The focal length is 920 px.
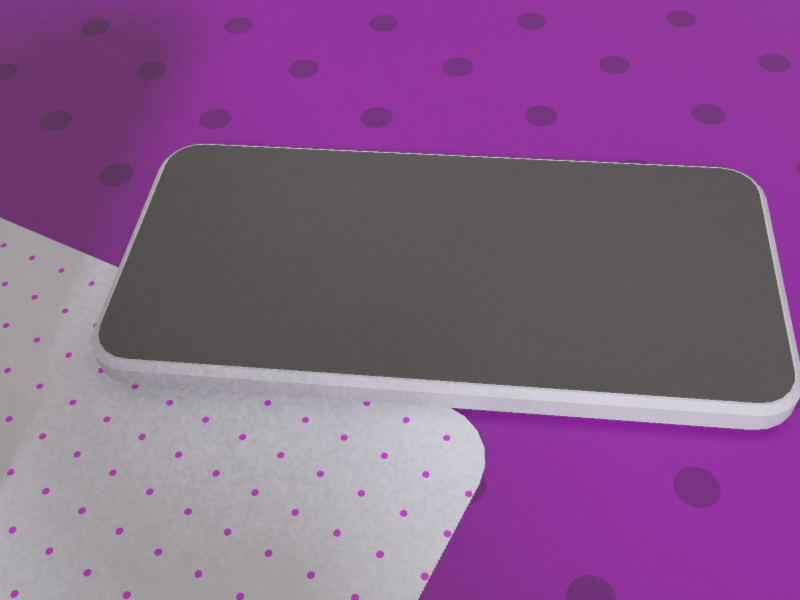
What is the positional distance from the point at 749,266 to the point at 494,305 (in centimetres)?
5.7

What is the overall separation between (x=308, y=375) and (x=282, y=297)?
22mm

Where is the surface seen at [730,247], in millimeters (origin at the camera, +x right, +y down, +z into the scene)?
(74, -12, 205)

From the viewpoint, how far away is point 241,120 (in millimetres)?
253

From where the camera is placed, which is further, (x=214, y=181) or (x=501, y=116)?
(x=501, y=116)

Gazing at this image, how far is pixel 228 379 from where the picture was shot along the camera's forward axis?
19.0 cm

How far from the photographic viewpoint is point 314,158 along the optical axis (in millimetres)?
229

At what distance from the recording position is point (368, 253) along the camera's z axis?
0.681 ft

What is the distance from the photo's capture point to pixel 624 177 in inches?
8.68

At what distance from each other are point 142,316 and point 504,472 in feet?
0.276

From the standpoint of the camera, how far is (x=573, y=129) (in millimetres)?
246

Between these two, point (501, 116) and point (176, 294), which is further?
point (501, 116)

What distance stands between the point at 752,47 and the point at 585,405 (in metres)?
0.142

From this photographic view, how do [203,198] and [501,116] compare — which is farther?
[501,116]

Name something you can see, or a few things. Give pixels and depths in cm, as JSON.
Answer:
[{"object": "phone", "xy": [457, 285], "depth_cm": 20.1}]

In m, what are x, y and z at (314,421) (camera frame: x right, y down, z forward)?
(-0.018, 0.025, 0.189)

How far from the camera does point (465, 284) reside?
0.658 ft

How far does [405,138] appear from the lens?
0.807ft
